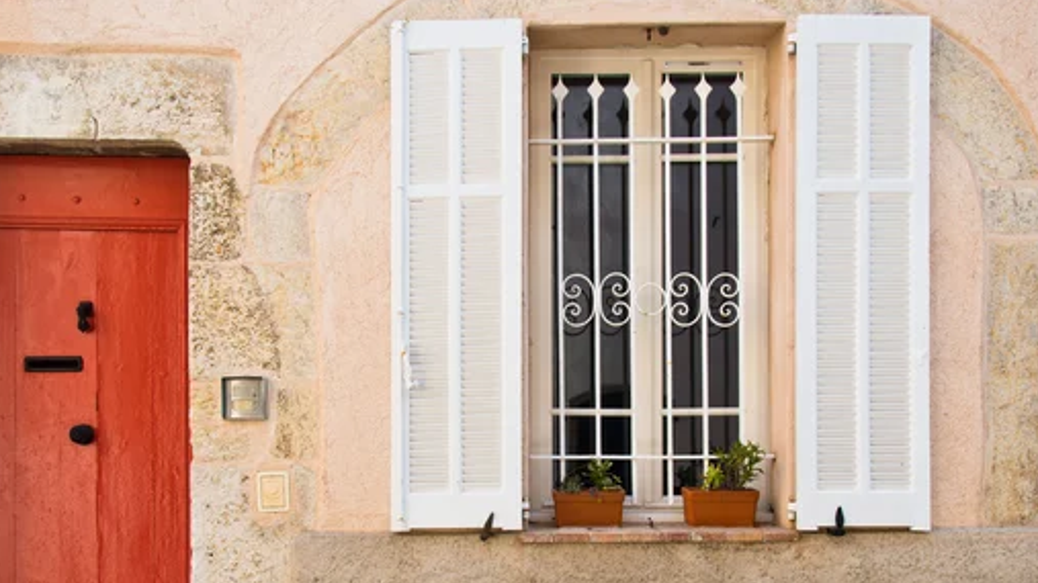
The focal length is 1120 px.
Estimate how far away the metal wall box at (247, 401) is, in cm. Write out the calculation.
Endpoints: (221, 398), (268, 398)
Real size ~ 16.6 cm
Size in the image = 268 - 221 = 47 px
Depth = focal length * real size / size in the image = 1120 * 16.6 / 47 = 395.6 cm
